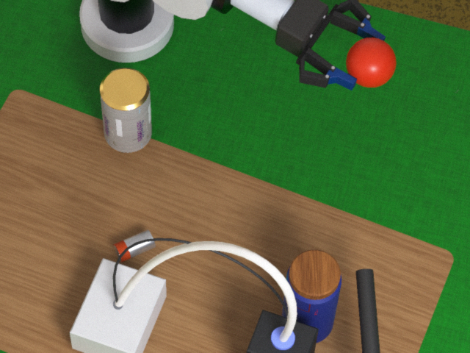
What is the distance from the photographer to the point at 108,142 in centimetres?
218.0

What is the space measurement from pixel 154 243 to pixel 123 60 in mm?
299

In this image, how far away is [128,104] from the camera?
2080 millimetres

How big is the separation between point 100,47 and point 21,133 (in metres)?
0.167

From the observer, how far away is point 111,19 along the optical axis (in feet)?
7.271

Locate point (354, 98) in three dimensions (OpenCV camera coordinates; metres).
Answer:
(0.169, -0.111, 2.236)

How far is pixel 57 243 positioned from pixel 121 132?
172 millimetres

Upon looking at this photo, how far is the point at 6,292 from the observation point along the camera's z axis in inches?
81.88

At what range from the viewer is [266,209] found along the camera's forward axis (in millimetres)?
2148

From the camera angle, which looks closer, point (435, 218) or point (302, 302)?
point (302, 302)

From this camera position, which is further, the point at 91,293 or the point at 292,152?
the point at 292,152

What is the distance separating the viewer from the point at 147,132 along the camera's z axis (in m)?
2.163

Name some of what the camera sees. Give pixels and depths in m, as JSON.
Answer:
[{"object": "can", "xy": [126, 109], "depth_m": 2.080}]

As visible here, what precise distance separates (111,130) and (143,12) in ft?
0.607

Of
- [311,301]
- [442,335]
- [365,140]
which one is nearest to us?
[311,301]

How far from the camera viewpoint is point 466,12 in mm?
3085

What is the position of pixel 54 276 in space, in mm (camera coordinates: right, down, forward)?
(-238, 132, 2093)

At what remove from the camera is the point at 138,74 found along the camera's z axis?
82.77 inches
